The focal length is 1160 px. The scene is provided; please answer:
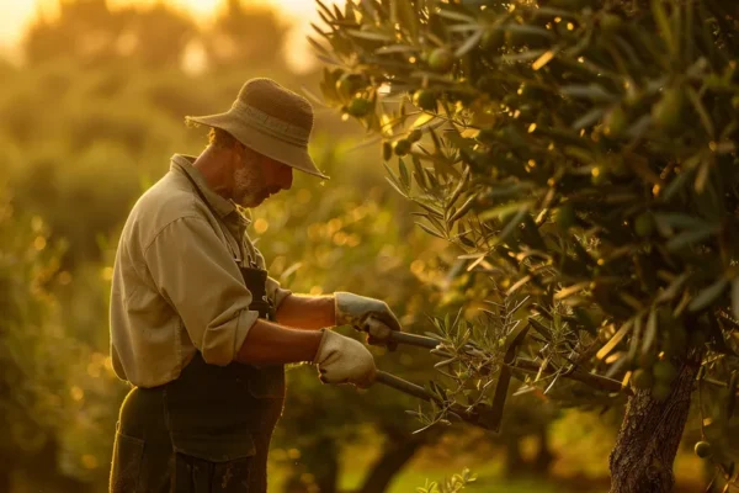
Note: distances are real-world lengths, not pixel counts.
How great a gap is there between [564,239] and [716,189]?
800mm

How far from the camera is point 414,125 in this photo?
4.29 meters

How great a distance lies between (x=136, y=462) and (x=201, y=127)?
64.2 inches

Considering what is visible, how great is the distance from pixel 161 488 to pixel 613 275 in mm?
2292

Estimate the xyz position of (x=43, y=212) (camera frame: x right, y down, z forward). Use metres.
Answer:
(-11.12, -1.16, 39.72)

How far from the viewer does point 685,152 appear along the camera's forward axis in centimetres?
304

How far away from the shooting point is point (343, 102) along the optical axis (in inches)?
156

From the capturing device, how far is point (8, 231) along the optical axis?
16844 millimetres

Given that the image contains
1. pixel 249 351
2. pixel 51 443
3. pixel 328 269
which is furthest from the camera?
pixel 51 443

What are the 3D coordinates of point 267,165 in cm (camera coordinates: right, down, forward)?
(-43, -34, 494)

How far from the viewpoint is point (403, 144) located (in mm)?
4039

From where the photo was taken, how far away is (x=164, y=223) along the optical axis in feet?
15.1

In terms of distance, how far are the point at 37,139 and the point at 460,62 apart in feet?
176

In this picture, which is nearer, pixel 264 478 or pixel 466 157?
pixel 466 157

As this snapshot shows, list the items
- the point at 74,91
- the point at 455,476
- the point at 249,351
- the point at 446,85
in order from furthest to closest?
the point at 74,91 → the point at 455,476 → the point at 249,351 → the point at 446,85

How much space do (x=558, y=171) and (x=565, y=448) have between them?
1969cm

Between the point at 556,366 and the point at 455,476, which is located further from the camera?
the point at 455,476

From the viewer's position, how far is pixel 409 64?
370cm

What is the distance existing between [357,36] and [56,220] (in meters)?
37.2

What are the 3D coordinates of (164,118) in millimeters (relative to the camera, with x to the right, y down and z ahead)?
(-10326, -6419, 58594)

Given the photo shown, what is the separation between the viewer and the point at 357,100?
3.91 metres

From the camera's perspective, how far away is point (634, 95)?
287cm

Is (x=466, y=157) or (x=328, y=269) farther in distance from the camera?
(x=328, y=269)
